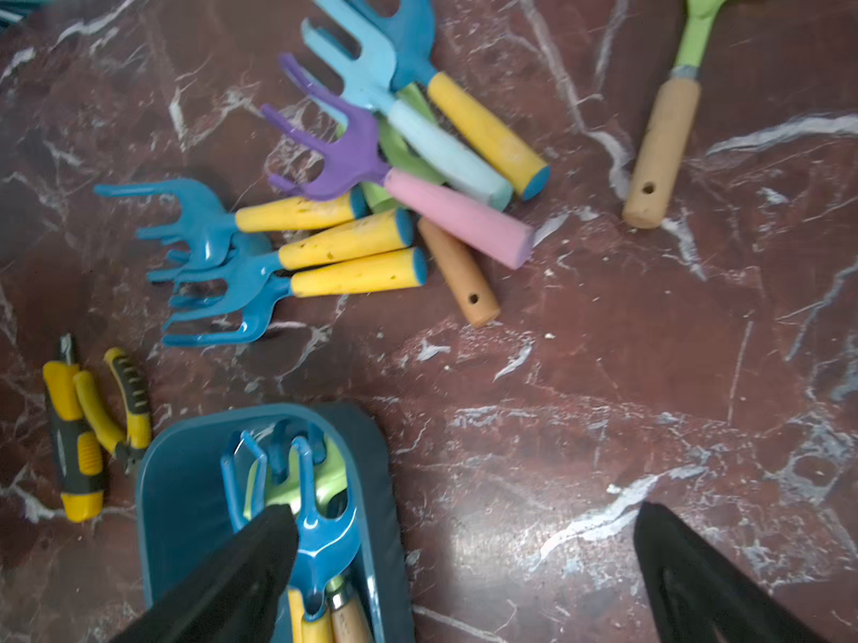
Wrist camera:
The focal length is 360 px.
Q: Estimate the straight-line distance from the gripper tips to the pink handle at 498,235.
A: Roughly 6.0 in.
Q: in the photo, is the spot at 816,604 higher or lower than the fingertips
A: Lower.
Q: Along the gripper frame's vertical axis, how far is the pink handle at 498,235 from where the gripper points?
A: Up 1.3 in.
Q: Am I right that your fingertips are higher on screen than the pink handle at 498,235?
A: No.
